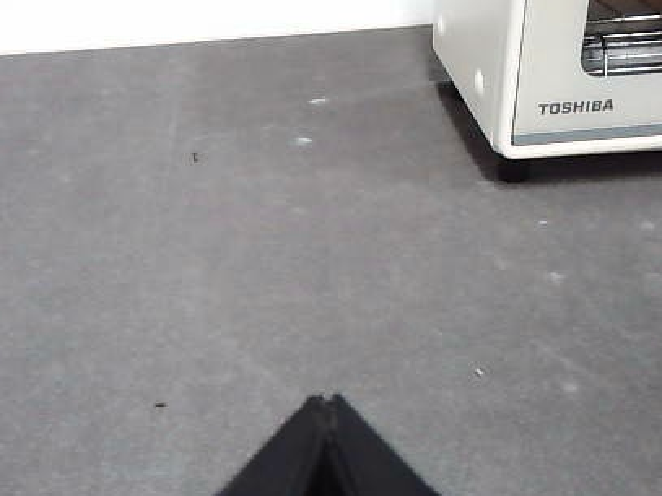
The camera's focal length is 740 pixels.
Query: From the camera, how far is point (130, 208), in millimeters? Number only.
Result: 442
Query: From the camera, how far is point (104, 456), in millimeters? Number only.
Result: 276
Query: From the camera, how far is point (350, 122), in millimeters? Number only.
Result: 542
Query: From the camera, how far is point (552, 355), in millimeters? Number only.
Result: 314
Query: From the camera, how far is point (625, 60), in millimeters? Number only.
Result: 396
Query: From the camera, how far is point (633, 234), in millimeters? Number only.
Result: 394
